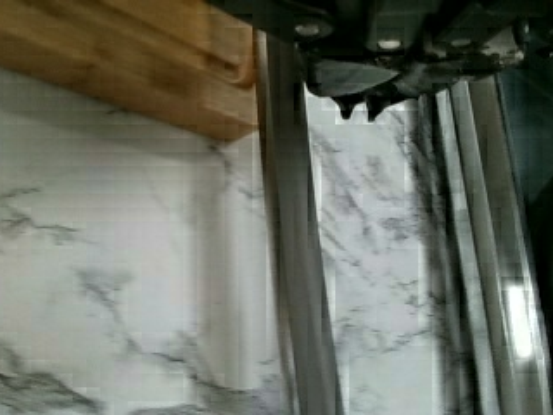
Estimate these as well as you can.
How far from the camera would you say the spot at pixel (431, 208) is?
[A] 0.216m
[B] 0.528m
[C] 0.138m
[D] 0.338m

[D] 0.338m

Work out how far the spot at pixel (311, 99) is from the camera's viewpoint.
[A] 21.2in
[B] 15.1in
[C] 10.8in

[C] 10.8in

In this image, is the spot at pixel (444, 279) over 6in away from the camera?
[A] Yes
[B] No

[A] Yes

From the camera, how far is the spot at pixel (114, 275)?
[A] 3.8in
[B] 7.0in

[B] 7.0in

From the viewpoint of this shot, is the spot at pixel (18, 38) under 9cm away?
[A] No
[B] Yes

[A] No

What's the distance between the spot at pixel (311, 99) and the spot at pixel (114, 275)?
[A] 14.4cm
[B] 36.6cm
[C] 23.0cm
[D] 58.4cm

[A] 14.4cm

